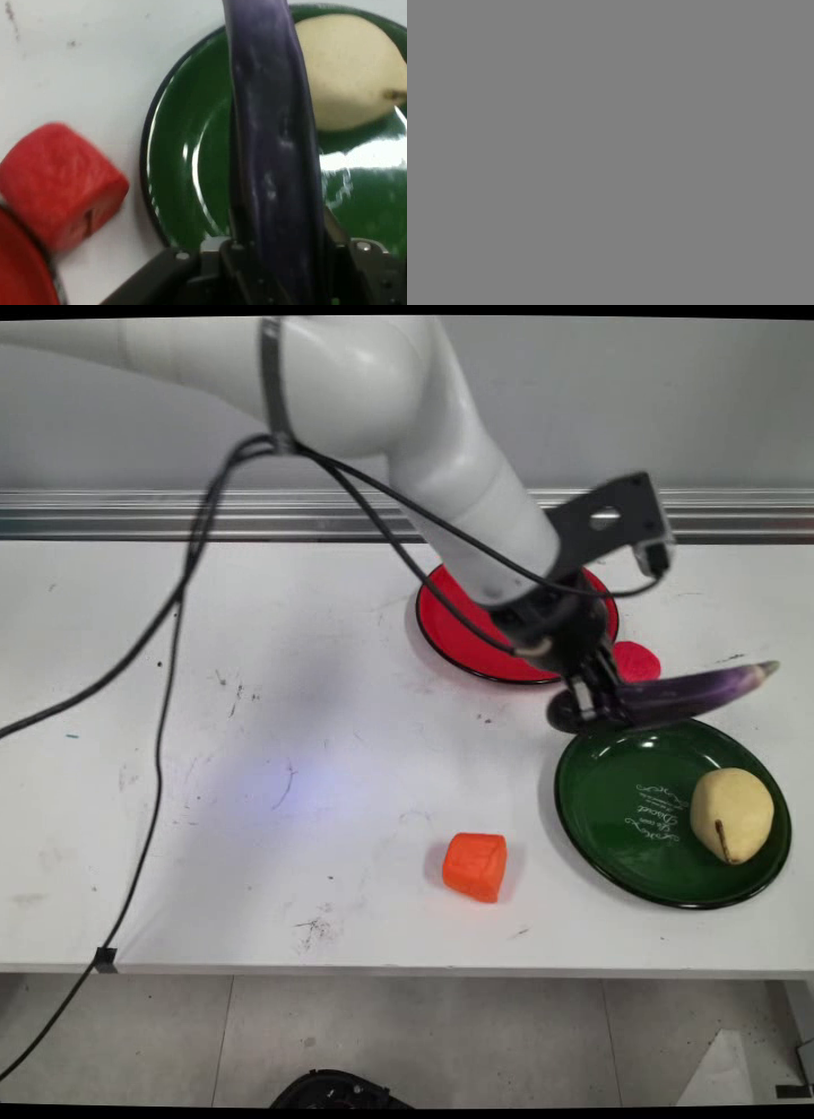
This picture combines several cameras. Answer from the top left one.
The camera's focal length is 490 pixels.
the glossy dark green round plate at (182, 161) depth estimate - 13 inches
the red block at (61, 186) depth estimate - 11 inches
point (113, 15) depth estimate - 15 inches
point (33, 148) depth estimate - 11 inches
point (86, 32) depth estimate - 15 inches
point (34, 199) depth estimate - 11 inches
